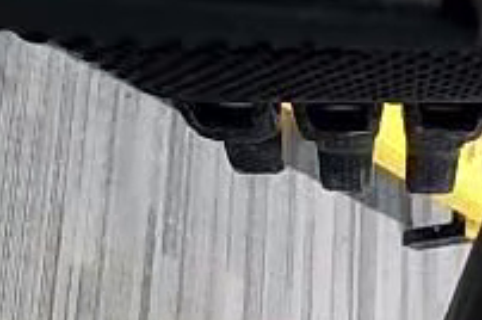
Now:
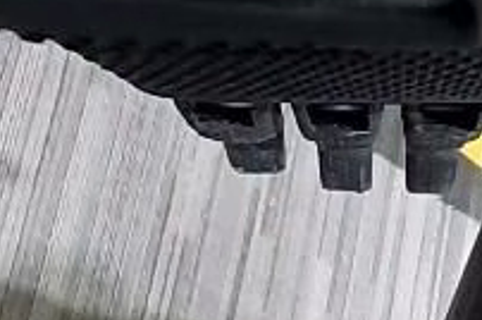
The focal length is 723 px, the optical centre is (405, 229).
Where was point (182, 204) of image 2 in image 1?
[74, 233]
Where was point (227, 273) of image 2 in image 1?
[134, 299]
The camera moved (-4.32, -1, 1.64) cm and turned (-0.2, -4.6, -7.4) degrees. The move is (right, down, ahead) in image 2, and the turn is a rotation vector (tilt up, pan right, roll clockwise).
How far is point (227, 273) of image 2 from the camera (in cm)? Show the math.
Match in image 1: (134, 299)
Lens distortion: small
With the camera's turn undone = (134, 299) rotated by (0.2, 4.6, 7.4) degrees = (192, 264)
Parallax in x = 192 - 227 = -35 px
Pixels from centre = 192 - 405 = -213 px
Depth = (focal length · move right - pixels from centre · move ahead) / parallax = (723 · (-4.32) - (-213) · 1.64) / (-35) = (-3123.36 - (-349.32)) / (-35) = -2774.04 / (-35) = 79.3 cm
